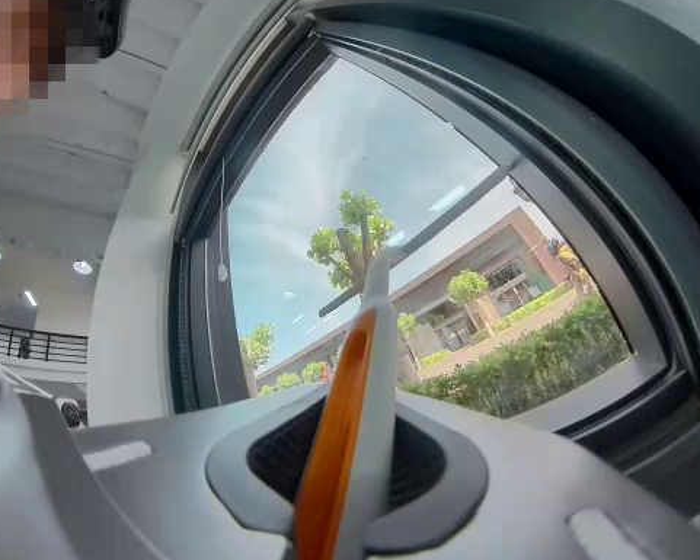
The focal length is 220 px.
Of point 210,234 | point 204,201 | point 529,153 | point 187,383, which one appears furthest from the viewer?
point 210,234

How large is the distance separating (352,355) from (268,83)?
62.7cm

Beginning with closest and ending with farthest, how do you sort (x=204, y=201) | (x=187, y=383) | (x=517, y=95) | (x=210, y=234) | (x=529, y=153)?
(x=517, y=95)
(x=529, y=153)
(x=187, y=383)
(x=204, y=201)
(x=210, y=234)

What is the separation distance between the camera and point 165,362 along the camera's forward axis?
526 mm

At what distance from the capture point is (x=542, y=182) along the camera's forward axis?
116 millimetres

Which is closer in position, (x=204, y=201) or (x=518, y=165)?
(x=518, y=165)

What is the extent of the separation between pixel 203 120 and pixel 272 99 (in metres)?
0.864

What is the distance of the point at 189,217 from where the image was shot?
64.6 centimetres

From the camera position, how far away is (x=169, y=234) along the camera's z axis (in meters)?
0.737

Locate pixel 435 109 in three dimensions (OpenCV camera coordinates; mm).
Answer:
(95, -191, 199)

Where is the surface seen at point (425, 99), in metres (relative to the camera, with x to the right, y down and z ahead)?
(0.085, -0.206, 0.200)

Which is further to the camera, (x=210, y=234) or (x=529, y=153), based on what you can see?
(x=210, y=234)

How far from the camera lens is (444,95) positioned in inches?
6.08

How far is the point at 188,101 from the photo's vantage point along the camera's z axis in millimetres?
806

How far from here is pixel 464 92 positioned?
0.127 meters

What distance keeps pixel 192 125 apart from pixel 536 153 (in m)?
1.474

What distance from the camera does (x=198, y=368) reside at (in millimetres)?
536

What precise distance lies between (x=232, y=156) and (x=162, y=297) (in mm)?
514

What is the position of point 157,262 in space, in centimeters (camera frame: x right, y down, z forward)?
(-70.0, -6.1, 65.6)

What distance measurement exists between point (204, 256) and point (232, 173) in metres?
0.344

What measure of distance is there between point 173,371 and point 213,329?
174 mm

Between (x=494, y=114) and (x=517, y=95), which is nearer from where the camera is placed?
(x=517, y=95)

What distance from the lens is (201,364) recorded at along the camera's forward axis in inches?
21.54
